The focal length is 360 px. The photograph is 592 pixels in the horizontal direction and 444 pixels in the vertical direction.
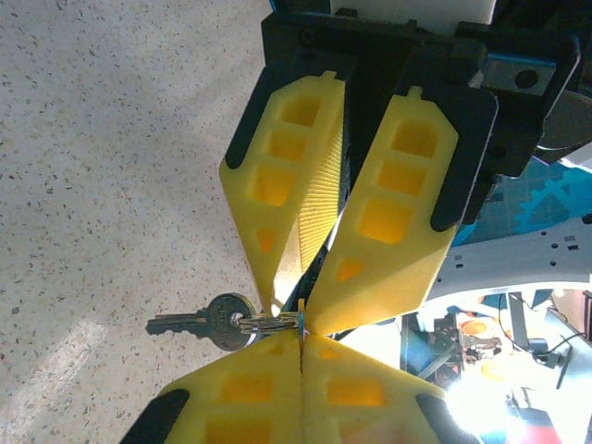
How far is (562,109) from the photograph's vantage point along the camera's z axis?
0.554 feet

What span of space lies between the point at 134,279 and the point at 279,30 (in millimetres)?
211

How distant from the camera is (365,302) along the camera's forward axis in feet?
0.275

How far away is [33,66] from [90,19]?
2.64 inches

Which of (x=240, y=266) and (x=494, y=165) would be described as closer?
(x=494, y=165)

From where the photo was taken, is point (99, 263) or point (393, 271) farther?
point (99, 263)

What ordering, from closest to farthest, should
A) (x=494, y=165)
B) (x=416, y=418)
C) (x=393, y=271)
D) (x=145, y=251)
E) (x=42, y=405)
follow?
(x=416, y=418) < (x=393, y=271) < (x=494, y=165) < (x=42, y=405) < (x=145, y=251)

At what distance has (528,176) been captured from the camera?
566 millimetres

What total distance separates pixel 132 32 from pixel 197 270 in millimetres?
207

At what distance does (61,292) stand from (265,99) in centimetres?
18.9

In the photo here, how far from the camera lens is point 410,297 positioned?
0.088 metres

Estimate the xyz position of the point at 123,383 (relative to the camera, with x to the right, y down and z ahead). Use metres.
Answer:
(-0.116, 0.109, 0.241)

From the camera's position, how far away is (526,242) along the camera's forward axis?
38.7 centimetres

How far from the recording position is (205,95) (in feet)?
1.222

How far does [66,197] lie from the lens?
22.5 centimetres

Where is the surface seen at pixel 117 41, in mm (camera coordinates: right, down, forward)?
(-139, -141, 279)

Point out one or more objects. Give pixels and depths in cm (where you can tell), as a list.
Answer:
- key [190,324]
- bare table [92,139]: 24.8 cm

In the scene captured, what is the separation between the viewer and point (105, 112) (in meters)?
0.260
